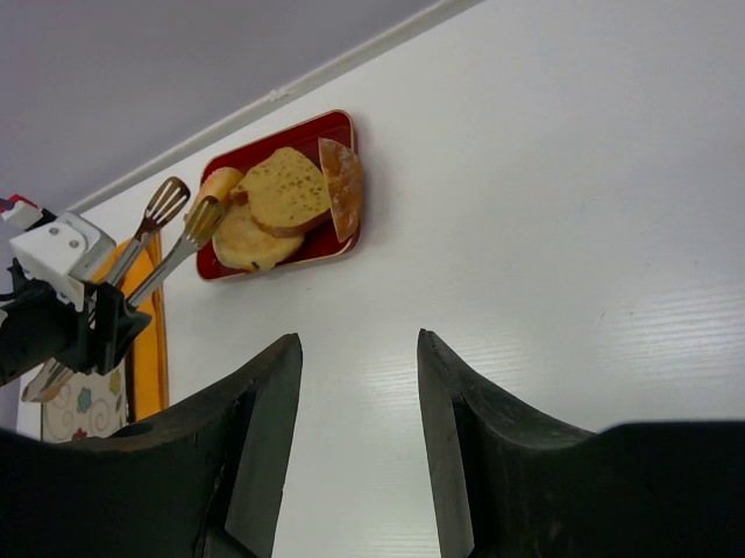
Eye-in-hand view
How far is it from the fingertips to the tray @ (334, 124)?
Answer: 40.4cm
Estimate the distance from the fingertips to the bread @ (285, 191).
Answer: 35.8cm
